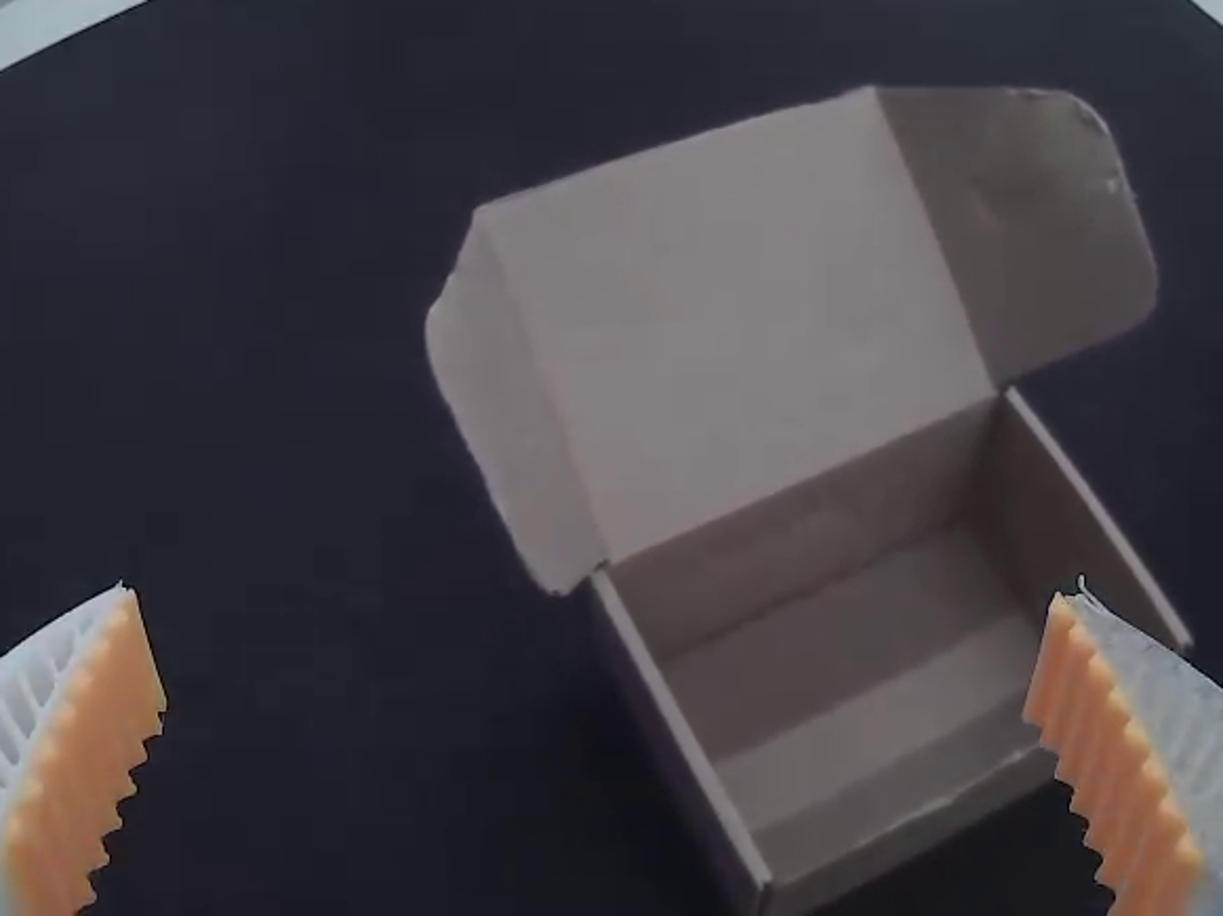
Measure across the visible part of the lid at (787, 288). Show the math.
Physical span ≈ 12.4 cm
Opposite edges: (715, 131), (862, 452)
Span in the image = sqrt((862 - 715)^2 + (452 - 131)^2) = 353 px
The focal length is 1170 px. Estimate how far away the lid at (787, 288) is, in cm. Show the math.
Distance from the camera = focal length * physical span / span in the image = 1170 * 12.4 / 353 = 41.1 cm
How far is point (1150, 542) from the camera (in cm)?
47.0
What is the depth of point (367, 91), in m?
0.70
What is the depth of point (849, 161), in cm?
40.4
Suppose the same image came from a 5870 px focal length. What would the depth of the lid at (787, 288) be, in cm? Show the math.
Distance from the camera = focal length * physical span / span in the image = 5870 * 12.4 / 353 = 206.2 cm
